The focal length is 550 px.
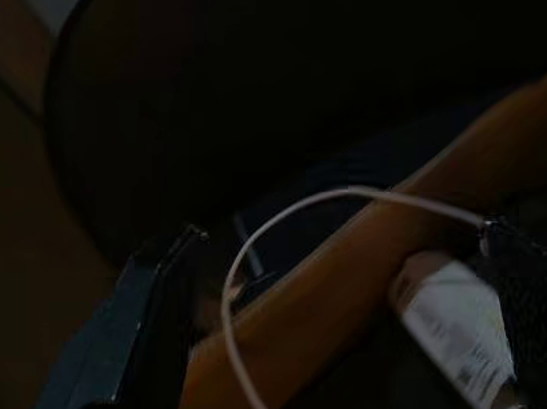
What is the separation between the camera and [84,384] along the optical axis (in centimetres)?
6.9

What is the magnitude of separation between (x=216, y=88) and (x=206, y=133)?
0.096 ft

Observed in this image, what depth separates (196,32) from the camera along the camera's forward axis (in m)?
0.310

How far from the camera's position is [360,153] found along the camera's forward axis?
0.373 m

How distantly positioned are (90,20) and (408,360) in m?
0.295

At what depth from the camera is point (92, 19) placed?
0.981 feet

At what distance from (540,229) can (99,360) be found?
407mm

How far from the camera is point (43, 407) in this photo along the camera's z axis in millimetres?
69

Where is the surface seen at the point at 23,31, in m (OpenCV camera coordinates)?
(-0.206, -0.144, 0.458)

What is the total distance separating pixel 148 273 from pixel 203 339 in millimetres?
274

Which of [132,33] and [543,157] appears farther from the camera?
[543,157]

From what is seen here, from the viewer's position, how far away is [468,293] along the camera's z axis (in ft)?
1.181

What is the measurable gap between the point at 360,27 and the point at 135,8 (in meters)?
0.132

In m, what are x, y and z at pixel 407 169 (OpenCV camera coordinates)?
(0.092, -0.024, 0.371)

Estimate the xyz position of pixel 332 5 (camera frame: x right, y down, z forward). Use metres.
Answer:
(0.035, -0.118, 0.318)

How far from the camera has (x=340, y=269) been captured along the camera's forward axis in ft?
1.155

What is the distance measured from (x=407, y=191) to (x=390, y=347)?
117mm

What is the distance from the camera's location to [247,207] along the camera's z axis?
0.371 meters

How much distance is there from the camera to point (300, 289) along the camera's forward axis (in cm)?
34.5
